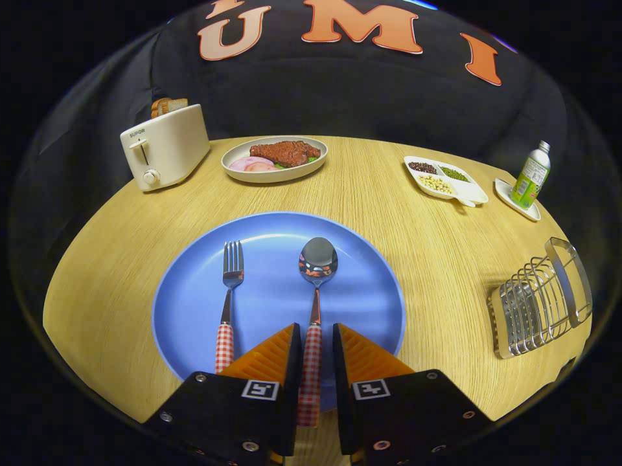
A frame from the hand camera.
How much distance separates the camera from the fork at pixel x=228, y=298, in metres?
=> 0.159 meters.
How much distance separates the camera from the surface at x=457, y=116, in metres?
=> 0.441 meters.
How much distance separates the camera from the surface at x=398, y=146, in metres?
=> 0.482 meters.
How much distance separates the camera from the wooden table at pixel x=415, y=259, in metres?
=> 0.204 meters.
How much distance separates the camera from the spoon at pixel x=314, y=304, in metres?
=> 0.157 meters.
How much distance separates the camera from the blue plate at pixel x=279, y=294, in metres?
=> 0.171 meters.
Going by depth from the camera, is the surface at x=398, y=99 the nearer one relative to the surface at x=226, y=295? Answer yes or no.
=> No.
